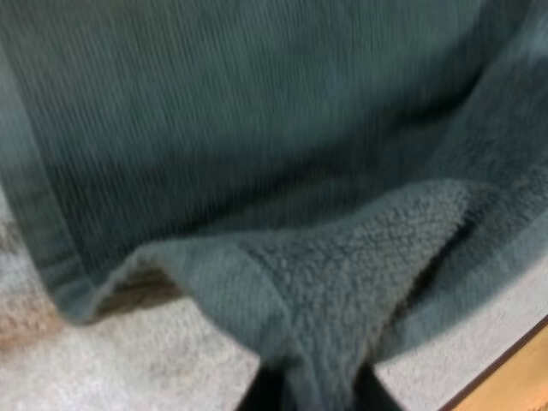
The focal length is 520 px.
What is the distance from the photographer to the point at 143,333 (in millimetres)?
189

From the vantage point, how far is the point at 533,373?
0.34 metres

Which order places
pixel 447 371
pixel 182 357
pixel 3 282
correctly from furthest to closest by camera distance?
1. pixel 447 371
2. pixel 182 357
3. pixel 3 282

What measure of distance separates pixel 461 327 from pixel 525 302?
6.0 cm

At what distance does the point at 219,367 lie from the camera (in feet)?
0.69

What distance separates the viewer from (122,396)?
0.19 metres

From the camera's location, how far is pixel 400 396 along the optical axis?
0.901ft

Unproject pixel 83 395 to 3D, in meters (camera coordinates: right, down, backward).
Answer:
(-0.069, 0.062, -0.181)

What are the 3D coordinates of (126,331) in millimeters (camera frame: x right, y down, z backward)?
(-56, 41, -185)

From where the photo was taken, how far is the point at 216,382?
0.21 meters

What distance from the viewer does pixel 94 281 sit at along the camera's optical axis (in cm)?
11.9

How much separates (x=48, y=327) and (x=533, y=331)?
0.946ft

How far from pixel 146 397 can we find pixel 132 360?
0.02 meters

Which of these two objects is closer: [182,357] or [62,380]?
[62,380]

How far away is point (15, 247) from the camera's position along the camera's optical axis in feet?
0.47

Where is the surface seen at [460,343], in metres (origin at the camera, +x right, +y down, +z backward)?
(0.099, 0.073, -0.296)

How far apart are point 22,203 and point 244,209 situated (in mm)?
51

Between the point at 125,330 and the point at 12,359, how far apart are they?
36mm

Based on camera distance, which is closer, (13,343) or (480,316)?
(13,343)

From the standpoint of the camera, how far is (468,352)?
30.2 centimetres

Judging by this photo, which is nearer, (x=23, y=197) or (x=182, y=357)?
(x=23, y=197)

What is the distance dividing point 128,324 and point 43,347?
0.03 metres

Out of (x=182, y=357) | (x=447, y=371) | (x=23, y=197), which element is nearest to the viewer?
(x=23, y=197)
